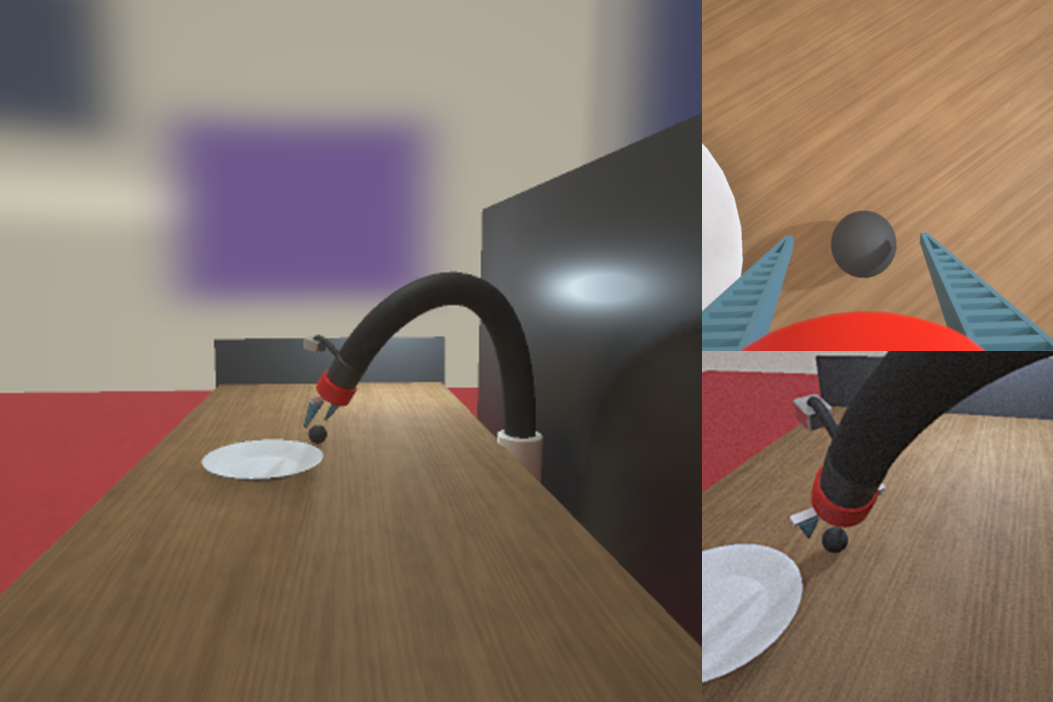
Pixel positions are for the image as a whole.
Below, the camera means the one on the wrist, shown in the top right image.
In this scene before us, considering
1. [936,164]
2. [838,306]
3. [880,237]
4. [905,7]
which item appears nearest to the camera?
[880,237]

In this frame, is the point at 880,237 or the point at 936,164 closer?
the point at 880,237

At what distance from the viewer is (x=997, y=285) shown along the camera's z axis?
0.623 ft

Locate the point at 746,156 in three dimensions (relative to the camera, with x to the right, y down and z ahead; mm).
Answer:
(-94, -14, 198)

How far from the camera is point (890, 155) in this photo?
20.4 cm

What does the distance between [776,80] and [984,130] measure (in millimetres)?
161

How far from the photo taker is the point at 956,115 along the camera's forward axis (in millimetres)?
214

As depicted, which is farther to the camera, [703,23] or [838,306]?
[703,23]

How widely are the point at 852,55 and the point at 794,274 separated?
0.167m

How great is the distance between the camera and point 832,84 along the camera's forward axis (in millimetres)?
213

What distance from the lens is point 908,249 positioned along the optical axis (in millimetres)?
191

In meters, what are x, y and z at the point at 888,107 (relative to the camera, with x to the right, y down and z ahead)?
(0.008, -0.052, 0.212)

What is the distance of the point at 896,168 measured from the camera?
7.97 inches

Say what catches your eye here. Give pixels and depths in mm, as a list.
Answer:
- ball (863, 244): 151 mm

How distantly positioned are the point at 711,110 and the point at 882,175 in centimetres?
13.5

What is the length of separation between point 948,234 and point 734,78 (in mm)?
195

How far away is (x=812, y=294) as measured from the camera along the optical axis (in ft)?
0.596

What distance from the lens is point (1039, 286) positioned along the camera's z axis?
7.54 inches
